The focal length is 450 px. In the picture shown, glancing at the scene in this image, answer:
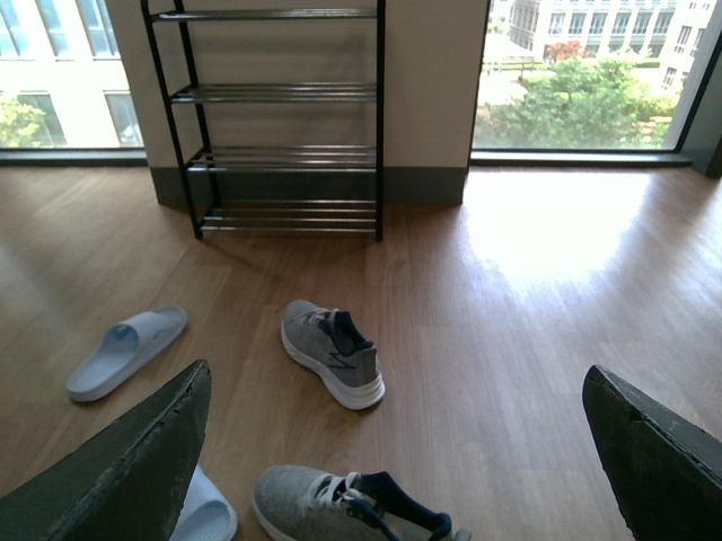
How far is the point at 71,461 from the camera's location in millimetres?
66

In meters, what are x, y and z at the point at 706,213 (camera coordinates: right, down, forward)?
(1.046, -0.189, 1.346)

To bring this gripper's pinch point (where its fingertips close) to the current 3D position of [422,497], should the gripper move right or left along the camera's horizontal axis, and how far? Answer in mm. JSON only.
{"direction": "right", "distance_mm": 75}

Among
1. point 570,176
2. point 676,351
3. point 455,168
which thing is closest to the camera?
point 676,351

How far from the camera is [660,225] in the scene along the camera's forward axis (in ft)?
4.175

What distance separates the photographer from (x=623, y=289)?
1.008m

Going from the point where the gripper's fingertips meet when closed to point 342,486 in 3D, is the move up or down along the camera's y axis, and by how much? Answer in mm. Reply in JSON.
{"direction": "down", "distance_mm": 213}

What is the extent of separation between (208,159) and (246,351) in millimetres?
697

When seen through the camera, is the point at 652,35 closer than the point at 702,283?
No

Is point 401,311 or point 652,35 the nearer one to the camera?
point 401,311

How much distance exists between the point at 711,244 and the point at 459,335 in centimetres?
83.0

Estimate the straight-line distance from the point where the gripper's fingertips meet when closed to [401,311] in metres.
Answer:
0.841

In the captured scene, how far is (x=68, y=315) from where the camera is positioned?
3.029 feet

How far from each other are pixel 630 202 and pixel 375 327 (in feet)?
3.382

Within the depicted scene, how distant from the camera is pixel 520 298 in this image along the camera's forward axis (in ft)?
3.197

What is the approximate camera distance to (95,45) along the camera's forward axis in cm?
152.4

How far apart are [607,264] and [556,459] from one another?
2.056 feet

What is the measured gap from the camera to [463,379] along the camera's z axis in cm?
78.1

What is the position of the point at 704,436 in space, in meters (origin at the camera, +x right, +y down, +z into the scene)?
(0.058, 0.027, 0.076)

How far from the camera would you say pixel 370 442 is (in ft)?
2.227

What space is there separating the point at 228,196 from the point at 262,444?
907 mm

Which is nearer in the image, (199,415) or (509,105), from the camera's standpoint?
(199,415)

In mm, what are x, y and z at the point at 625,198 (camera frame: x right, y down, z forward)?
(848, -248, 1430)

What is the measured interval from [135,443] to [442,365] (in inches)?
30.27

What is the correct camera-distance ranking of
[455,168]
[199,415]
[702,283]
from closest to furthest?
[199,415] → [702,283] → [455,168]

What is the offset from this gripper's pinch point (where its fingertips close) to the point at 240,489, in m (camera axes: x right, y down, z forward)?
(-0.174, 0.273, 0.516)

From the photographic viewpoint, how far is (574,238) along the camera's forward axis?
1.212 meters
